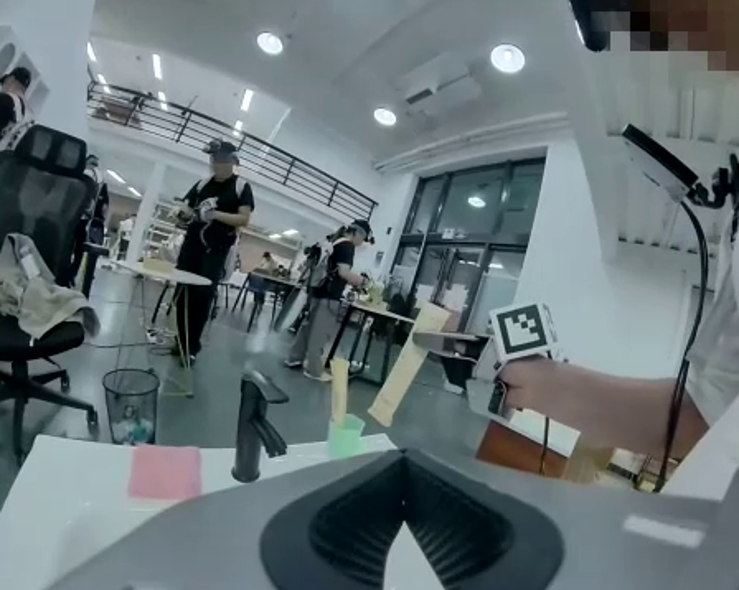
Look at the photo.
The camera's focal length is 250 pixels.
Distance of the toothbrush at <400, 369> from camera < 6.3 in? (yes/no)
No.
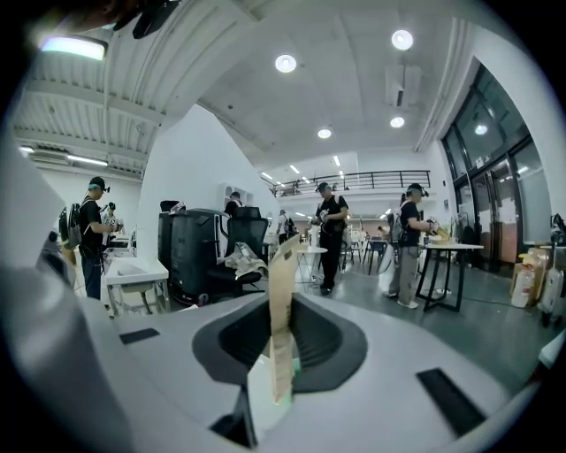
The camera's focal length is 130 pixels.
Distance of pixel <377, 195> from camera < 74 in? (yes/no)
No.
